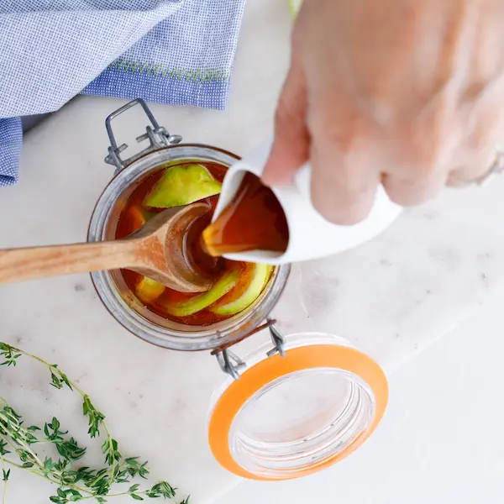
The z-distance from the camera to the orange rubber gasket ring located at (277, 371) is 17.2 in.
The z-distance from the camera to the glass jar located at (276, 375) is 17.2 in.
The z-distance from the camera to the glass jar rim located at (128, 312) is 17.5 in.
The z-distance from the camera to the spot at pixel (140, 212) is 18.1 in.
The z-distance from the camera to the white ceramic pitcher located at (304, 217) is 13.3 in.
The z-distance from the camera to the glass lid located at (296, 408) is 20.1 in.
